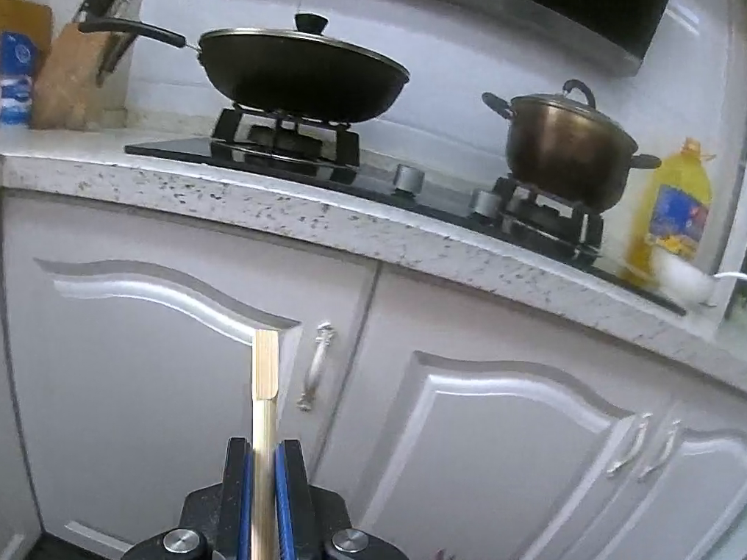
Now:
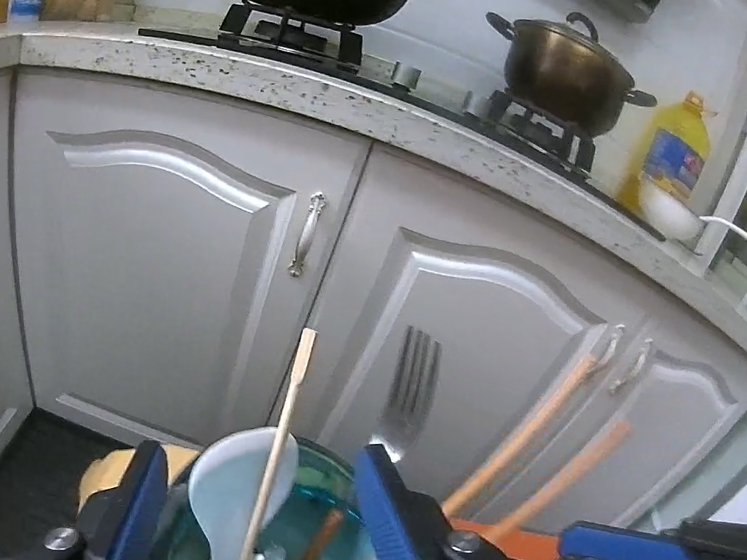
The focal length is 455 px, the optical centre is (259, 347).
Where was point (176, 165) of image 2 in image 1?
[172, 298]
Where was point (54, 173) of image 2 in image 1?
[45, 303]
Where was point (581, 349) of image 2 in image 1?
[608, 445]
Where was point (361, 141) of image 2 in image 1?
[367, 264]
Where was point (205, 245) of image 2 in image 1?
[208, 381]
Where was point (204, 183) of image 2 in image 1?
[203, 316]
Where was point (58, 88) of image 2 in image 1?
[44, 212]
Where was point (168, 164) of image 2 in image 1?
[162, 296]
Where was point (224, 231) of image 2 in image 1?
[227, 365]
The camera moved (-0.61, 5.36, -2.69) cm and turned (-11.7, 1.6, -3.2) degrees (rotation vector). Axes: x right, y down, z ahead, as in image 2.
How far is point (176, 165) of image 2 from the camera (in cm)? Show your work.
In image 1: (172, 298)
Lens distortion: too large to triangulate
Estimated depth: about 49.1 cm
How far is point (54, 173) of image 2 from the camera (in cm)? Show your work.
In image 1: (45, 303)
Lens distortion: too large to triangulate
Estimated depth: about 52.4 cm
